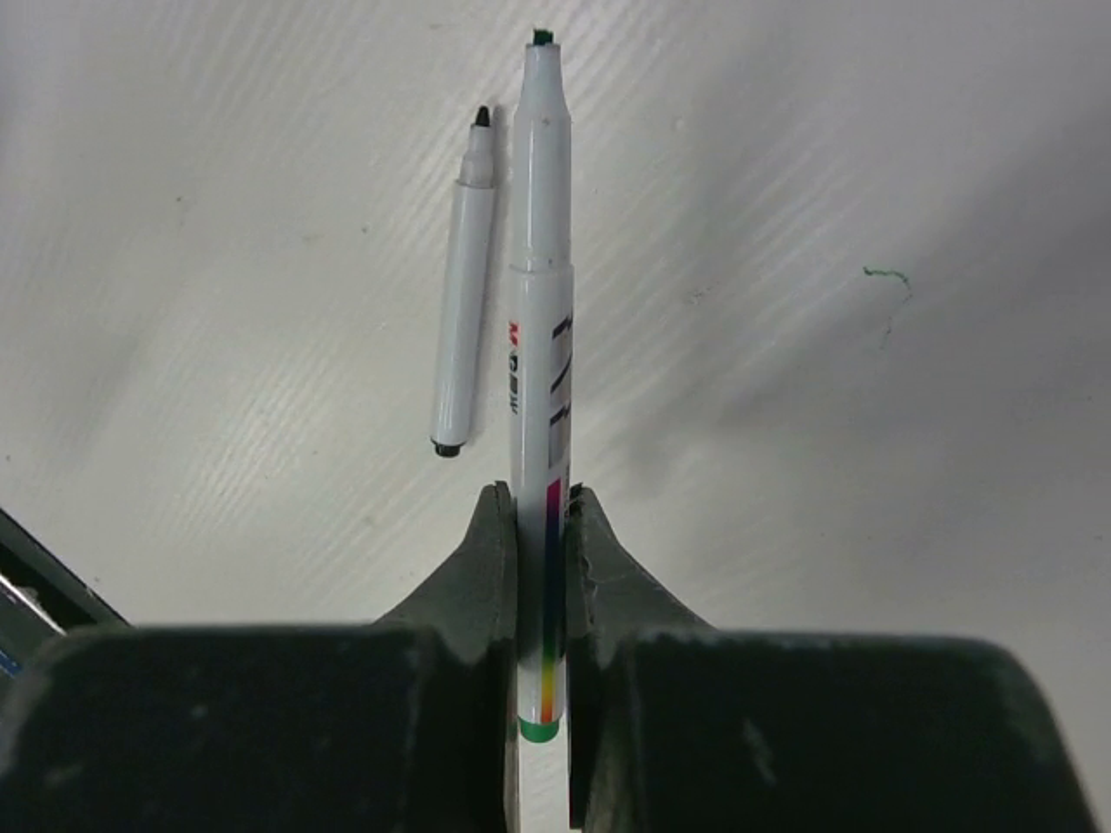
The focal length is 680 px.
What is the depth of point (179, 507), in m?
0.242
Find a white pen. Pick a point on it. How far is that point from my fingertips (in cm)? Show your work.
Where the fingertips would meet: pixel (547, 495), depth ≈ 14.9 cm
White pen: pixel (473, 207), depth ≈ 14.9 cm
Ahead = object depth − fingertip depth = 14.9 − 14.9 = 0.0 cm
Right of the fingertips ≈ -1.6 cm
Down from the fingertips ≈ -6.3 cm
Total distance = √(ahead² + right² + down²) = √(0.0² + (-1.6)² + (-6.3)²) = 6.5 cm
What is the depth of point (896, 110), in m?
0.122
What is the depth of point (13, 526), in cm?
28.7
